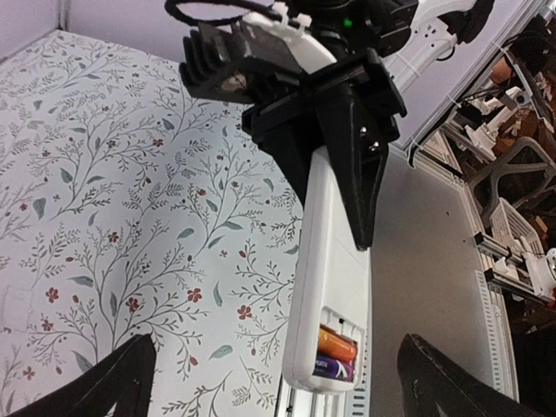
> Let me know the depth of the spot at pixel 427,348. [mm] Roughly is fine. Format: JSON
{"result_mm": 78}
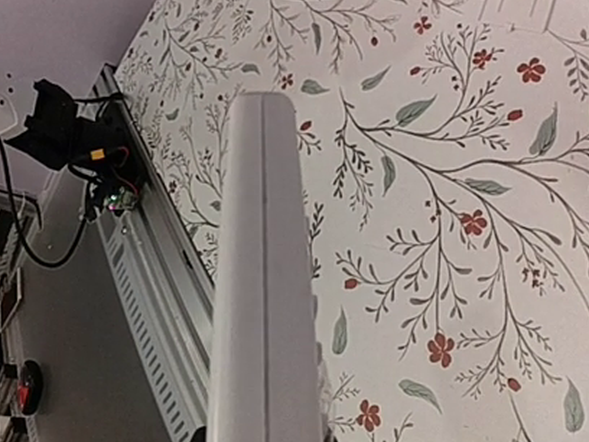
> Let me know the depth of the spot at pixel 513,123. [mm] Roughly is fine. Format: JSON
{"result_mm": 262}
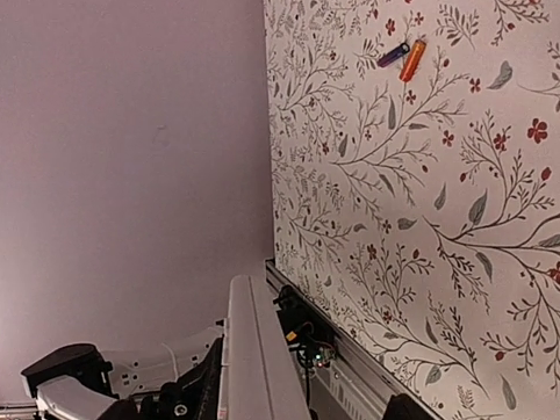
> Let me know the depth of the spot at pixel 115,82. [mm] Roughly is fine. Format: JSON
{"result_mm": 682}
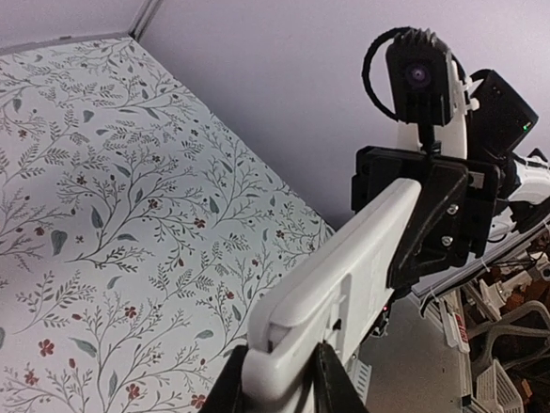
> Let me know the depth of the spot at pixel 331,134. [mm] Roughly is fine. Format: JSON
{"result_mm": 663}
